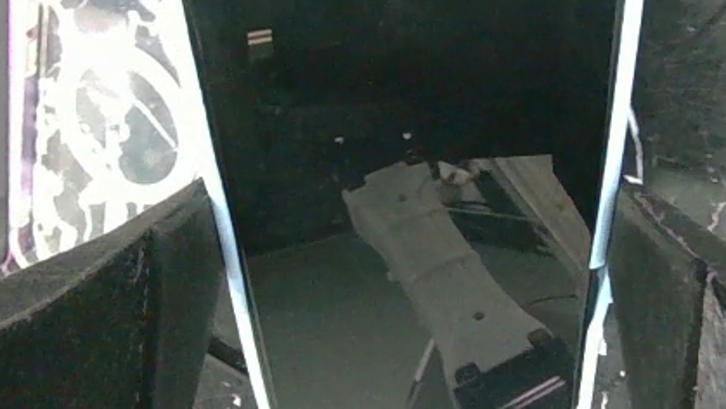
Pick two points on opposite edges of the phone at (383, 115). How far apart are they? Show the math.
Physical size ≈ 7.2 cm
Edge pixels: (200, 115), (628, 115)
Size in the image = 628 - 200 = 428 px
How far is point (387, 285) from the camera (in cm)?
14.5
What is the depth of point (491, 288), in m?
0.15
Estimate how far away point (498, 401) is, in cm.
15.8
